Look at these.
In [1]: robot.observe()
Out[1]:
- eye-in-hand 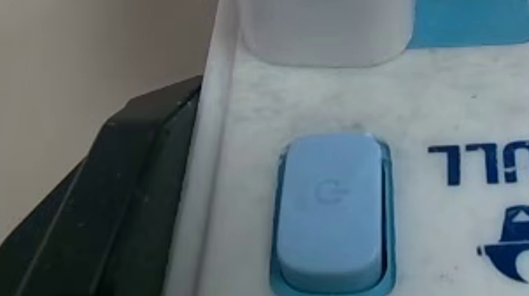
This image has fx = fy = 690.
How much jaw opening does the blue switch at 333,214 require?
0.012 meters
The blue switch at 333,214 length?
0.018 meters
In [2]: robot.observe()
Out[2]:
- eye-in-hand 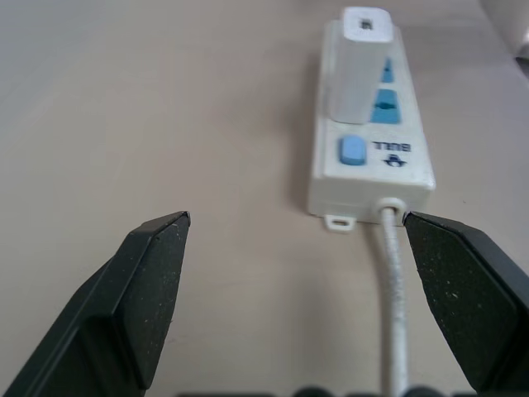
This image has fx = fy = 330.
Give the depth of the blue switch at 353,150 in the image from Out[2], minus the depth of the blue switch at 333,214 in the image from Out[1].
0.090 meters
